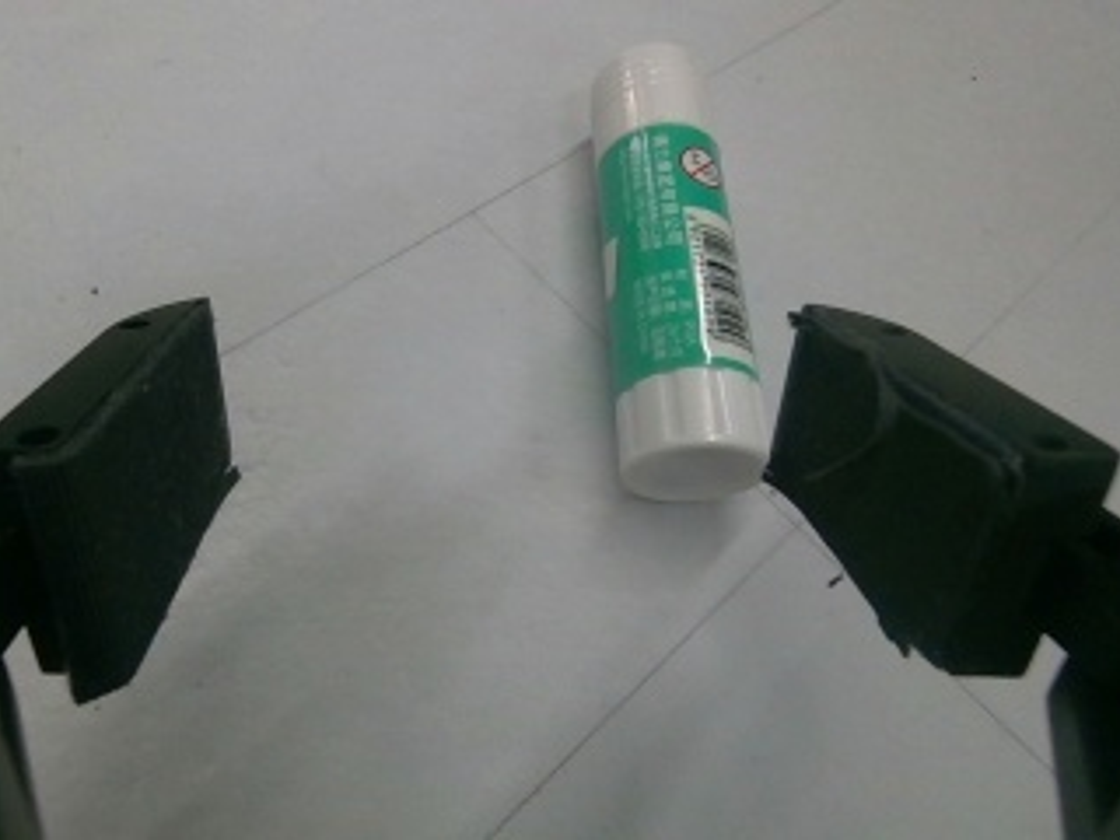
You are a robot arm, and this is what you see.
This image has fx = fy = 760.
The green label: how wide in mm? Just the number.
23
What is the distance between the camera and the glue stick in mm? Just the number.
124
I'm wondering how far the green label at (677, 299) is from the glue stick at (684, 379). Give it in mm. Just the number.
16
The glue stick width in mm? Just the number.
23
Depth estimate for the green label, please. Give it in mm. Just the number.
131
